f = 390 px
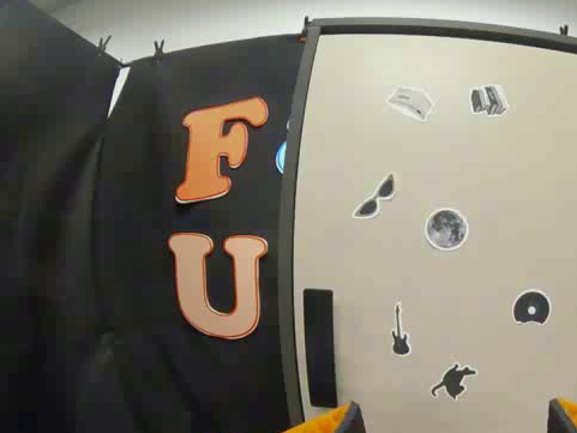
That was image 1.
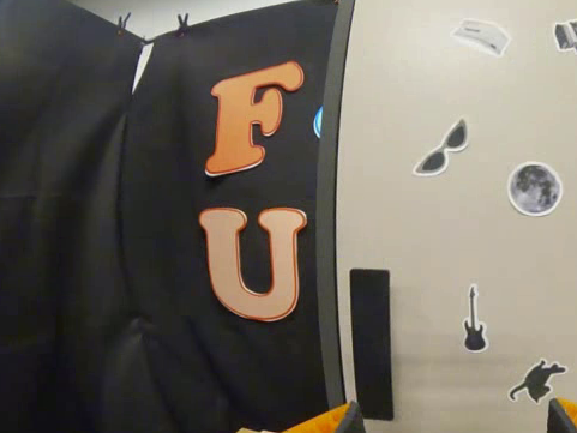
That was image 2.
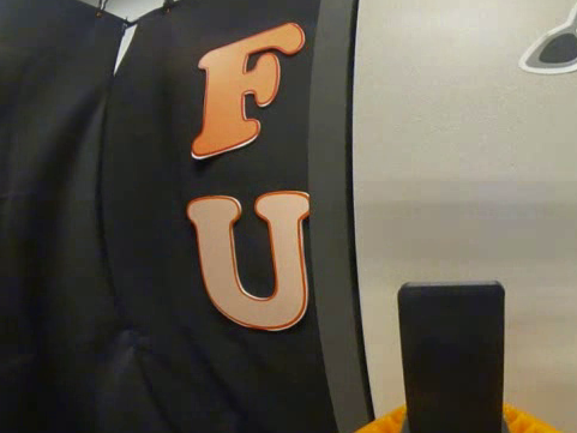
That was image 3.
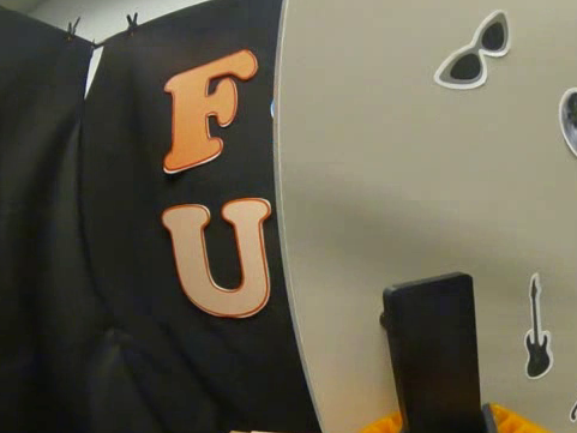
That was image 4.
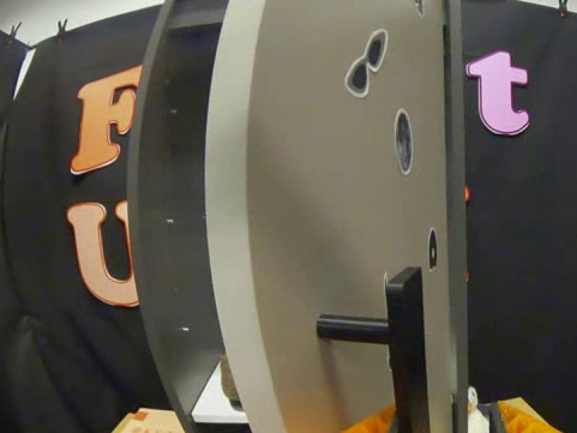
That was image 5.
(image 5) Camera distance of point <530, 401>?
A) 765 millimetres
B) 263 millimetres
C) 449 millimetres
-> A
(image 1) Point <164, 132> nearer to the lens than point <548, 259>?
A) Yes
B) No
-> B
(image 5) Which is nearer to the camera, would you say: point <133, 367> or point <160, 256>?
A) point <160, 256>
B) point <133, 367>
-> A
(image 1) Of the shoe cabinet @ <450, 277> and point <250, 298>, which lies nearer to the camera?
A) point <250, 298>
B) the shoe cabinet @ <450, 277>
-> B
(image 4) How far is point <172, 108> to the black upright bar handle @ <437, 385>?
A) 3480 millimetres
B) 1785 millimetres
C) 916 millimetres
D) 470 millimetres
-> C
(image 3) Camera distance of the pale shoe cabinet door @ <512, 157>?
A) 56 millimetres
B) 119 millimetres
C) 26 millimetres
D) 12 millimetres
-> B
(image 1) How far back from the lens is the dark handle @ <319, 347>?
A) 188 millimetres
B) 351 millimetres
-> B
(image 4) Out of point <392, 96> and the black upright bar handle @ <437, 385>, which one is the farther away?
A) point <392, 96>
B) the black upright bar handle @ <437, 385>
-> A
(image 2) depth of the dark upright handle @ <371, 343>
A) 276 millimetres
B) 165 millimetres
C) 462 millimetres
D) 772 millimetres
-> A
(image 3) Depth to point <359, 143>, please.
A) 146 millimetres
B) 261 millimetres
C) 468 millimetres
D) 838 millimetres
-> A
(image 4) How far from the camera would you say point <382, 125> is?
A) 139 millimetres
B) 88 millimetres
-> A
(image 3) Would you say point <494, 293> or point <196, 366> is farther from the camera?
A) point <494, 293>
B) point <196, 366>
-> B
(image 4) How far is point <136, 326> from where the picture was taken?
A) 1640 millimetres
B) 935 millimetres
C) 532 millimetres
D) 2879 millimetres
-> B
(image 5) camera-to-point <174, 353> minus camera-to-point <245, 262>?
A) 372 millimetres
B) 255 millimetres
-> A
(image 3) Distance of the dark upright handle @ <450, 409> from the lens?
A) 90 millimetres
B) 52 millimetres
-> A
